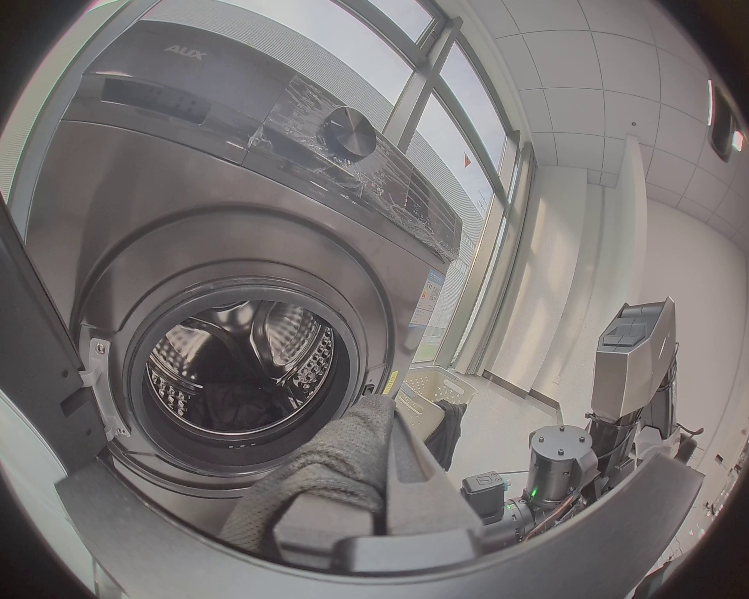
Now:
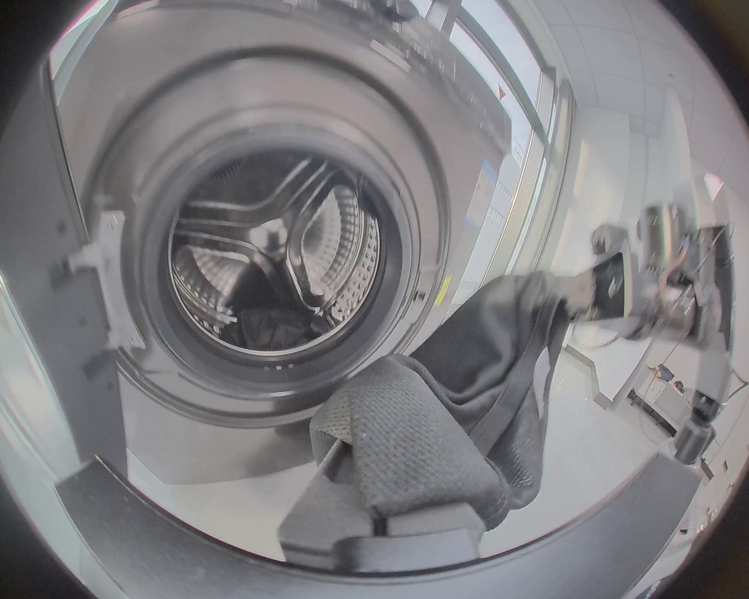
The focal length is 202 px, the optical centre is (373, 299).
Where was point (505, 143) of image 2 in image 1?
[453, 253]
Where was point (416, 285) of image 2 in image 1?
[364, 382]
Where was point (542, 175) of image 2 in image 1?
[501, 234]
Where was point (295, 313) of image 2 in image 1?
[257, 391]
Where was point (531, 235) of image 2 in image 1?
[490, 293]
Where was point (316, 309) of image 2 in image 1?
[278, 379]
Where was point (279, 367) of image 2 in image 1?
[242, 446]
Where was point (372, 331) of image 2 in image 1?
[324, 421]
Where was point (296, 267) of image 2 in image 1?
[259, 340]
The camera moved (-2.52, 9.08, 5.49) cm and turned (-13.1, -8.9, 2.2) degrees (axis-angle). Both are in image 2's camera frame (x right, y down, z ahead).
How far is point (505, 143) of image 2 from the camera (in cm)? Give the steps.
In image 1: (453, 253)
Lens distortion: too large to triangulate
Estimated depth ≈ 25.3 cm
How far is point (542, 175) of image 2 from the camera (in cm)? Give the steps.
In image 1: (501, 234)
Lens distortion: too large to triangulate
Estimated depth ≈ 136.9 cm
